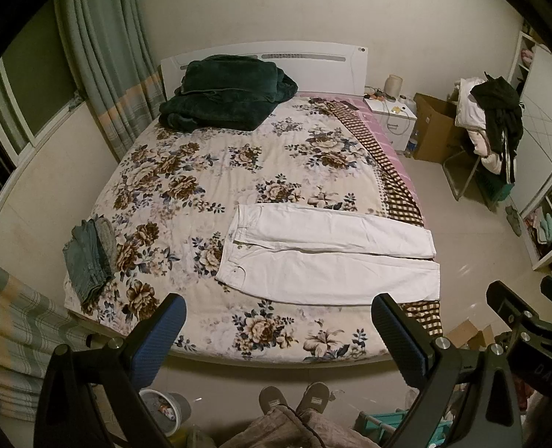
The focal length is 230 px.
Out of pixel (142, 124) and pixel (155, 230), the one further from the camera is pixel (142, 124).
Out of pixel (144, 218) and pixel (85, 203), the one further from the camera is pixel (85, 203).
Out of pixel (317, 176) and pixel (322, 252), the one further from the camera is pixel (317, 176).
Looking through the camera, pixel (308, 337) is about 67.8 cm away.
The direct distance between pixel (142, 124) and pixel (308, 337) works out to 195.3 cm.
